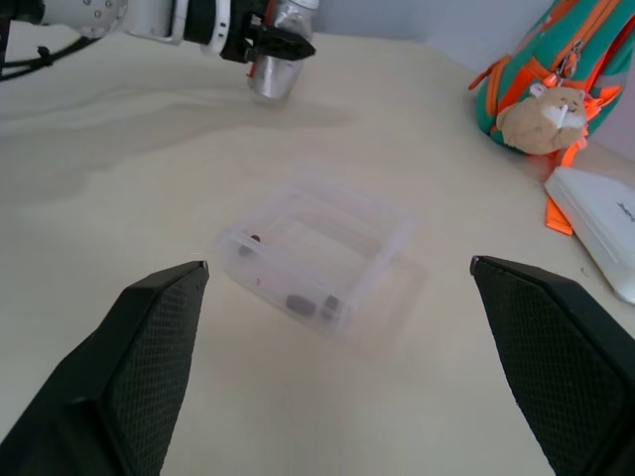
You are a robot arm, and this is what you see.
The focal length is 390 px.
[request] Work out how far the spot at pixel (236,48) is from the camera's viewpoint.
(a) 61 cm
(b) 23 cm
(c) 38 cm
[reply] c
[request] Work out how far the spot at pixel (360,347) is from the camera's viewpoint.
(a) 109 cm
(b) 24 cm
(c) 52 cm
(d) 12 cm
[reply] b
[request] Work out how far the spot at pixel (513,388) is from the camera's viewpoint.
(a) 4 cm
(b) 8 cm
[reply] b
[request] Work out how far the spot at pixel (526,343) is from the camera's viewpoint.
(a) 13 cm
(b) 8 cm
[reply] b
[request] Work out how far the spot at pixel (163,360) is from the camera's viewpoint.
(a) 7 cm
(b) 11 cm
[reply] a
